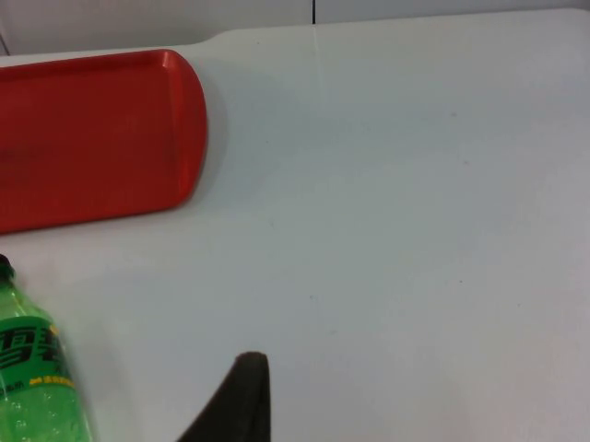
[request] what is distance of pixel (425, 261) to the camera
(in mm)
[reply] That's 484 millimeters.
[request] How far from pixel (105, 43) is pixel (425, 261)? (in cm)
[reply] About 51.3 centimeters apart.
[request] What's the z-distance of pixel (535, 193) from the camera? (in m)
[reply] Around 0.532 meters.
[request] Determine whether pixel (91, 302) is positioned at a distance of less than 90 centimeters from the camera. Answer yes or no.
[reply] Yes.
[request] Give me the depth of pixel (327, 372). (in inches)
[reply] Close to 16.6 inches.
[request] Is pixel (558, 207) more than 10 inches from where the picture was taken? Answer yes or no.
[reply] Yes.
